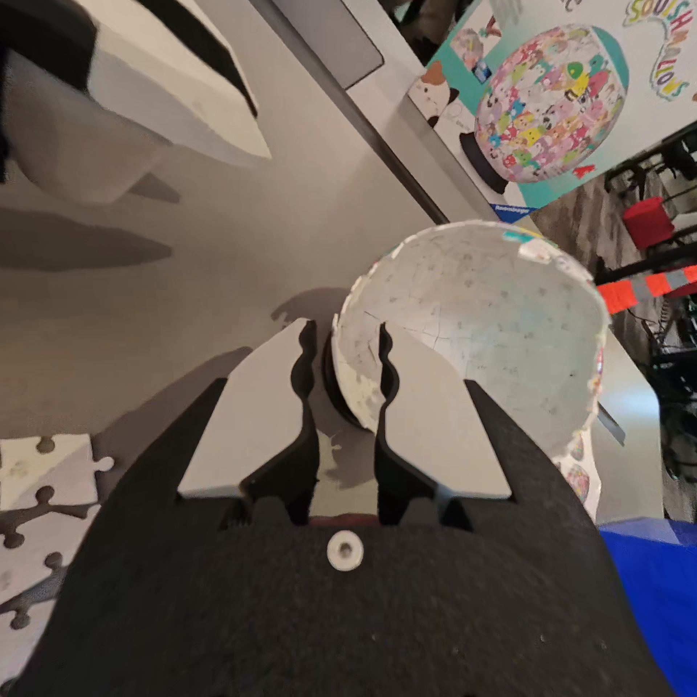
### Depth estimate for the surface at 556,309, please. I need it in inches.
6.1

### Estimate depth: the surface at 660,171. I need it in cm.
334.7

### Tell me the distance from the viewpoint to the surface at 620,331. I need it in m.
2.431

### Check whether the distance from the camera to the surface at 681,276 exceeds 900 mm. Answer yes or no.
Yes.

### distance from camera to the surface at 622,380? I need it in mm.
463

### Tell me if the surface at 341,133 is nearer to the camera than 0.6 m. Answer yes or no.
Yes.

